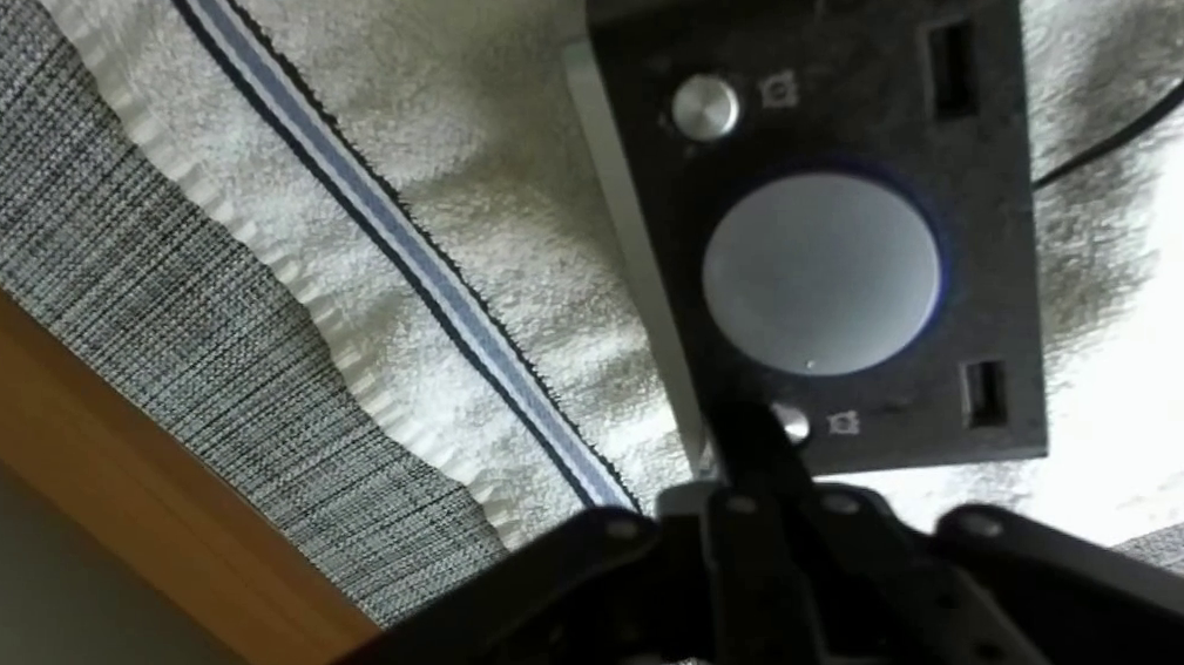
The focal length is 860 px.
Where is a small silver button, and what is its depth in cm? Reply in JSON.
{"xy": [706, 107], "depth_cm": 13.5}
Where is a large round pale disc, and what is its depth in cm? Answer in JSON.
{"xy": [823, 272], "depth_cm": 14.3}
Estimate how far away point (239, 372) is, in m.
0.28
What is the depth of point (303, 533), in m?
0.32
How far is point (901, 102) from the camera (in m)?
0.13
